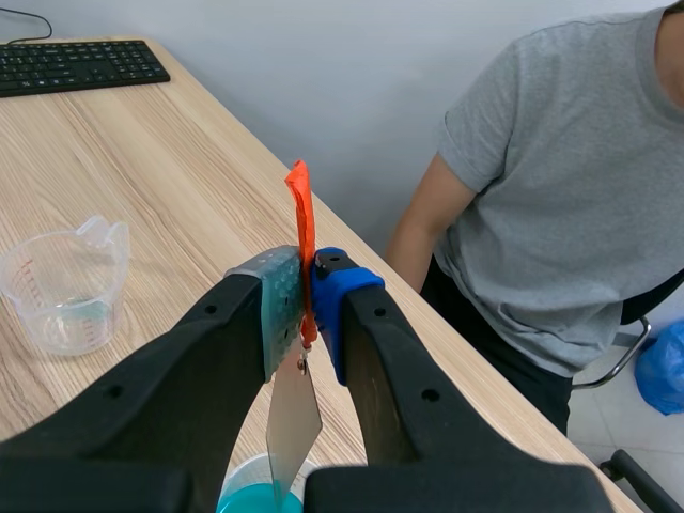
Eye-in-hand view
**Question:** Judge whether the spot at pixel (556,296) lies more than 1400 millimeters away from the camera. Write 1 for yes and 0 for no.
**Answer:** 0

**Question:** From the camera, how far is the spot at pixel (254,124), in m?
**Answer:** Roughly 0.94 meters.

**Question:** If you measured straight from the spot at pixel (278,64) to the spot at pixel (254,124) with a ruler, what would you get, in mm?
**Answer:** Around 149 millimeters, point to point.

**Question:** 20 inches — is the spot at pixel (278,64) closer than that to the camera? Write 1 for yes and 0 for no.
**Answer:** 0

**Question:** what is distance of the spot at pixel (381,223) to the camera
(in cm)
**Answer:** Roughly 117 centimeters from the viewpoint.

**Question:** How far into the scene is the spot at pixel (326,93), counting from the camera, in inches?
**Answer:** Depth: 35 inches.

